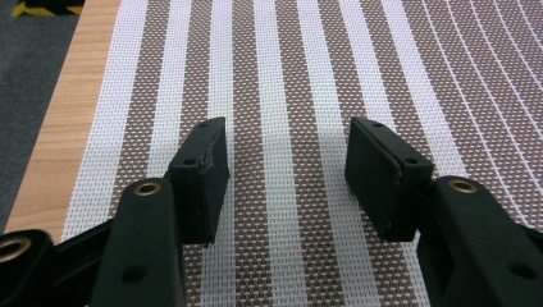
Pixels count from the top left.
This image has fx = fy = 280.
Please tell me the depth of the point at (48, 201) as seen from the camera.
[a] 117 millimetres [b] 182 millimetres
a

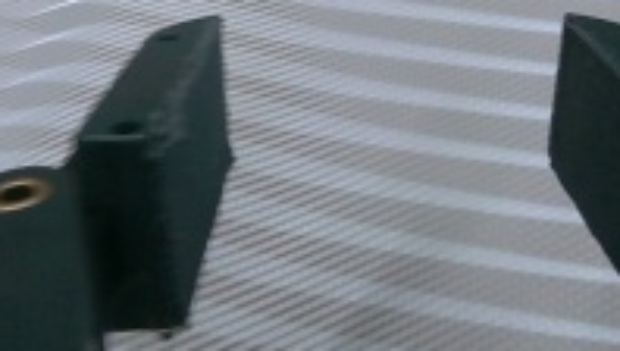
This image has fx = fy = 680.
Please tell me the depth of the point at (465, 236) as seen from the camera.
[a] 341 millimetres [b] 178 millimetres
b

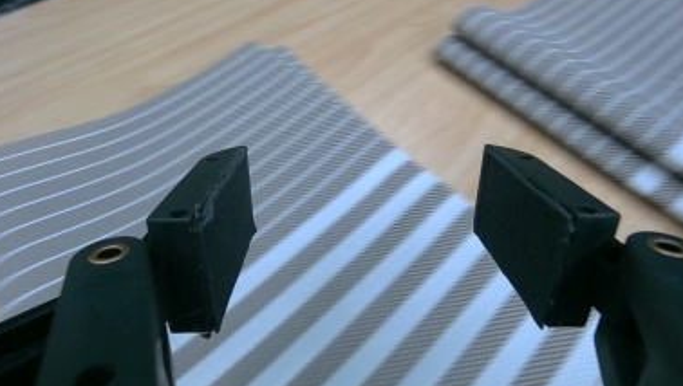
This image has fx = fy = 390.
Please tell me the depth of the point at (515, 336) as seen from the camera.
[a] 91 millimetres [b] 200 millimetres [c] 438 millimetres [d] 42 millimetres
b

